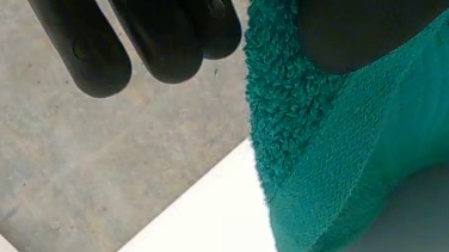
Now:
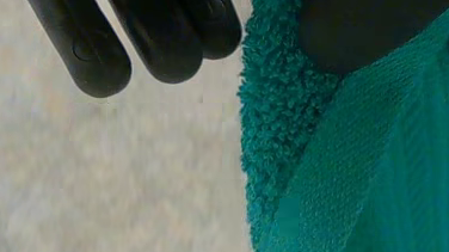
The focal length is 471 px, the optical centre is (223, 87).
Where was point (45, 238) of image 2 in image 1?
out of view
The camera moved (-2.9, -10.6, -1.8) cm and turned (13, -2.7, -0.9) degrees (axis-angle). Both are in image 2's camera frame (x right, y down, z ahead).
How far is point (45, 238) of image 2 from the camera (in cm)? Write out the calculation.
In image 1: out of view, so can't triangulate
Estimated depth ≈ 62.6 cm
